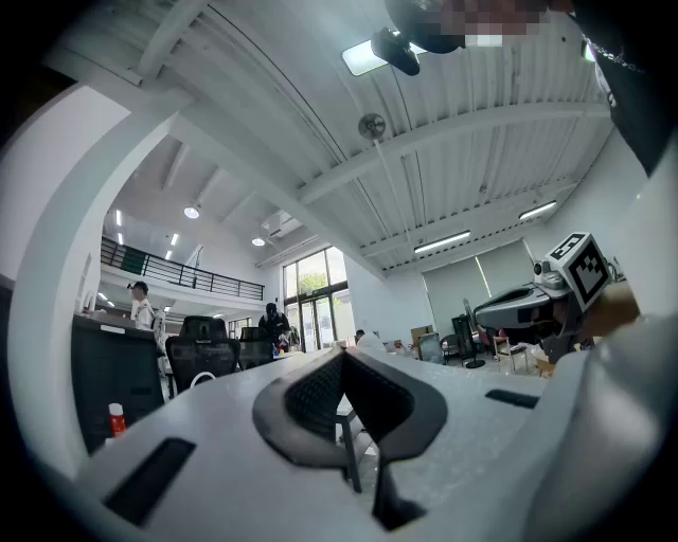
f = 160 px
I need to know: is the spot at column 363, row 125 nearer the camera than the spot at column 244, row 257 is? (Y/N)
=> Y
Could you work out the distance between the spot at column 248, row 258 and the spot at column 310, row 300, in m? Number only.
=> 4.00
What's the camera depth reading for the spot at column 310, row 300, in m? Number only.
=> 6.74
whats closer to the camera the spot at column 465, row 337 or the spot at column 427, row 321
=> spot at column 465, row 337
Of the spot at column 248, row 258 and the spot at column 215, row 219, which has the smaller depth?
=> spot at column 215, row 219
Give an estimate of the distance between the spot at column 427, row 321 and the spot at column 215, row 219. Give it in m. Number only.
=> 9.43
